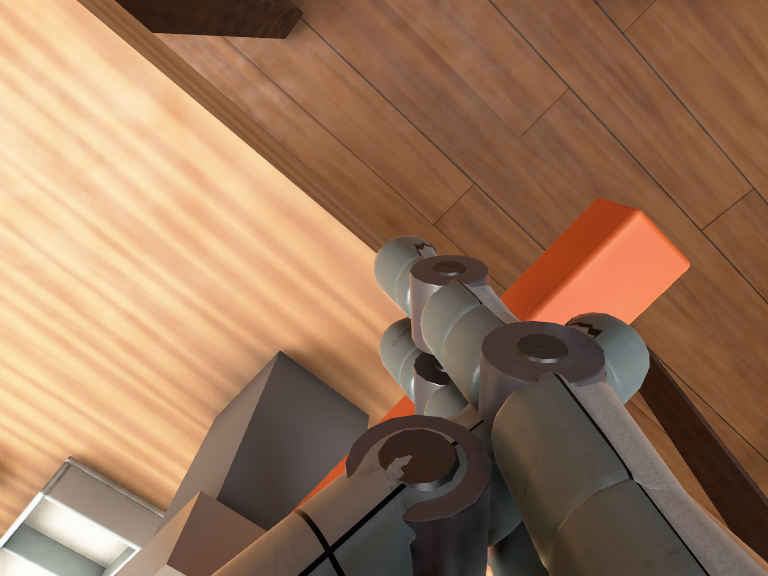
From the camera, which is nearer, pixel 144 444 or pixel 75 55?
pixel 75 55

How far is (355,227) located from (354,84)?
0.854 metres

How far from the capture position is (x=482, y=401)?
0.255 feet

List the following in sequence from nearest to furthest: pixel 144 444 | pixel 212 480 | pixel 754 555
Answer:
1. pixel 212 480
2. pixel 144 444
3. pixel 754 555

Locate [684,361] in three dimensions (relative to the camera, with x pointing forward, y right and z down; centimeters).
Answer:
(128.5, 74.9, 18.3)

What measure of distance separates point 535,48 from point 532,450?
109.4 centimetres

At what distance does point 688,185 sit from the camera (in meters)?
1.100

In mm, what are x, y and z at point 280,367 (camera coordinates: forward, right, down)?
(294, -59, 45)

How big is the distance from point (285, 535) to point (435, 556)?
1.9cm

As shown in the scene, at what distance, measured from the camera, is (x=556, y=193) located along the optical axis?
1.121 metres

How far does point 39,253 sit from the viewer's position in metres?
0.286

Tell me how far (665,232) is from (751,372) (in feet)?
1.534

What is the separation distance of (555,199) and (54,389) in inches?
40.29

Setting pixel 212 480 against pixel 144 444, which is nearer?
pixel 212 480

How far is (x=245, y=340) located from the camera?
304 millimetres

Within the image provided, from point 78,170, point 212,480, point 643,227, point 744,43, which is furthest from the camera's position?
point 744,43

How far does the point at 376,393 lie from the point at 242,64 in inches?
36.66

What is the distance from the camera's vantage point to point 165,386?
32.1cm

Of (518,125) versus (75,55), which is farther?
(518,125)

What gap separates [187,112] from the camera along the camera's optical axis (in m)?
0.250

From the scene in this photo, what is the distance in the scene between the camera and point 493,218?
3.777ft

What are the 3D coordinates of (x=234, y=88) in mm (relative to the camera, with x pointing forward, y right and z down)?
(1059, -307, -410)

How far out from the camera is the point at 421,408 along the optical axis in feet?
0.377
